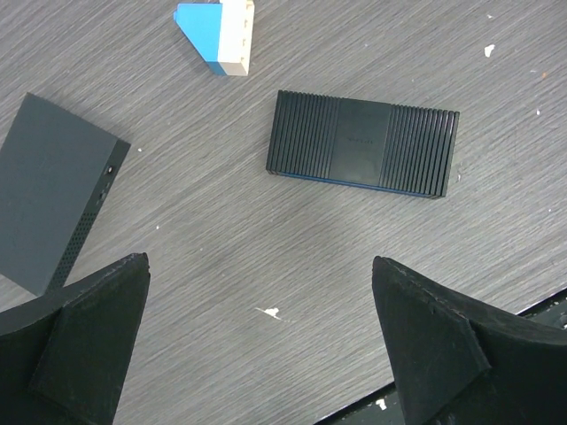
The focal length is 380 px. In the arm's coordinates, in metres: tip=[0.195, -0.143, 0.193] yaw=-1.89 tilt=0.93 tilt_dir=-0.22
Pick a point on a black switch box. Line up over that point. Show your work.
Black switch box: at (55, 168)
Going straight down, the gripper lands at: (291, 246)
Gap right in the image ≈ -0.206 m
Gap up in the image ≈ 0.068 m
Image right, in the arm's axes = (cos(yaw), sin(yaw)) = (cos(-1.89), sin(-1.89)) = (-0.314, -0.949)
Image up, in the arm's axes = (-sin(yaw), cos(yaw)) = (0.949, -0.314)
Move = gap right × image right + gap up × image up = -0.206 × (-0.314, -0.949) + 0.068 × (0.949, -0.314) = (0.129, 0.174) m
Target = tip + move = (0.195, -0.143) + (0.129, 0.174) = (0.324, 0.031) m
Distance to move = √(0.129² + 0.174²) = 0.217 m
Lined up before moving (within 0.02 m)? 0.217 ≥ 0.02, so no
